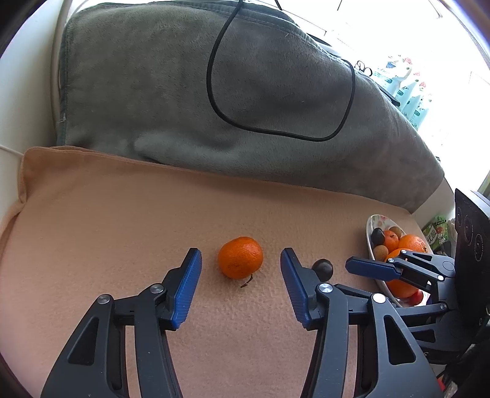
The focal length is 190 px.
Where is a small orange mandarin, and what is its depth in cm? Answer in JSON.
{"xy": [240, 257], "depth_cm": 13.8}
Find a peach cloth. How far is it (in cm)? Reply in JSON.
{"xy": [122, 214], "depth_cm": 15.4}
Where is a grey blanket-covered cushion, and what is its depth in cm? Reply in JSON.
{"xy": [217, 91], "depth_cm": 15.2}
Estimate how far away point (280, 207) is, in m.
0.23
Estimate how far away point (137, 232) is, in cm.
14.9
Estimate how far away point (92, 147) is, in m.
0.17
